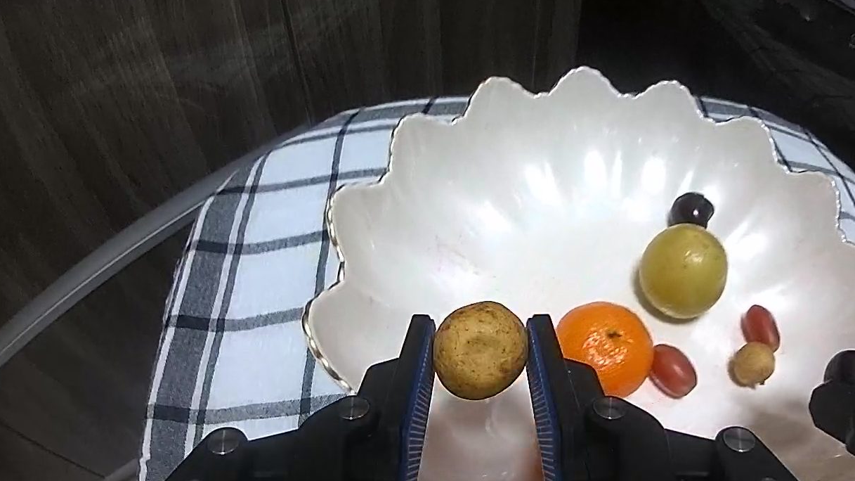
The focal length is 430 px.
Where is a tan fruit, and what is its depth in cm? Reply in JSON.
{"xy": [483, 340], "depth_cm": 10.4}
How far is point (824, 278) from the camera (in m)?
0.188
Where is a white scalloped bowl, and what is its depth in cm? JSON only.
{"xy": [533, 204], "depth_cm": 26.1}
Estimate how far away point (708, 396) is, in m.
0.181
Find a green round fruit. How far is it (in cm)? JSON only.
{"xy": [681, 273], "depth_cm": 19.1}
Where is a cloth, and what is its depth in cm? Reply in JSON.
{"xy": [237, 362], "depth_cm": 19.4}
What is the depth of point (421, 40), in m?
0.466
